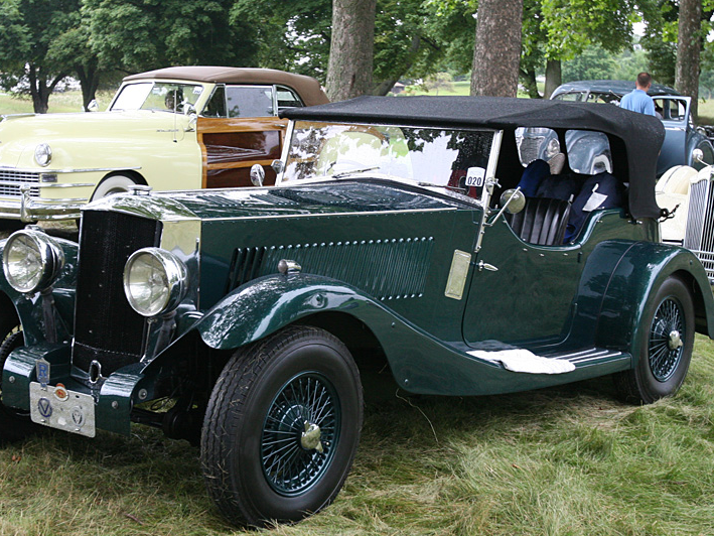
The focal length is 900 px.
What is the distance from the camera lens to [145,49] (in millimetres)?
32345

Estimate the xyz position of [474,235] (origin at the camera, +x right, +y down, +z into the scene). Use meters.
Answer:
(0.59, -0.16, 4.58)

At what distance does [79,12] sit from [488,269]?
1504 inches

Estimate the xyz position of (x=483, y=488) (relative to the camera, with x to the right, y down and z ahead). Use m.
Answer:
(0.54, 0.94, 3.89)

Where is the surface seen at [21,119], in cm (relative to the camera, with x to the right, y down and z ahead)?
(-370, -164, 980)

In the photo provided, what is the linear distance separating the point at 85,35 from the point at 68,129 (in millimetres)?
30054

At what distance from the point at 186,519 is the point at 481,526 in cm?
116

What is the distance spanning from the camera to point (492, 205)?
15.6 feet

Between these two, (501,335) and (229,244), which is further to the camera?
(501,335)

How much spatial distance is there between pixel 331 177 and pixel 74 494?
227 cm

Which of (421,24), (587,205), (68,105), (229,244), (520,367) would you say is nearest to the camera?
(229,244)

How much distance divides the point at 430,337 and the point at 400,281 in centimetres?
35

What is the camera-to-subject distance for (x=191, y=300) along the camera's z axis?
143 inches

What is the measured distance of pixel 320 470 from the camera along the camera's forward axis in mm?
3715

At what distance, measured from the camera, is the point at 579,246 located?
5203 millimetres

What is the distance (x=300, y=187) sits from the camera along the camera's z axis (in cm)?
485

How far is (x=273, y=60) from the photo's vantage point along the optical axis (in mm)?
35953

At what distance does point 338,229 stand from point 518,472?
1353 mm

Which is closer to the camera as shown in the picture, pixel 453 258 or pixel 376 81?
pixel 453 258

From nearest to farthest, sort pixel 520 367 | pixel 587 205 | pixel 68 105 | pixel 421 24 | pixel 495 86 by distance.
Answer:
pixel 520 367 < pixel 587 205 < pixel 495 86 < pixel 421 24 < pixel 68 105

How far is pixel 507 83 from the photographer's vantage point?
8.84 metres

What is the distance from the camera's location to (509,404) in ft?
17.3

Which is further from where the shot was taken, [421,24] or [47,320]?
[421,24]
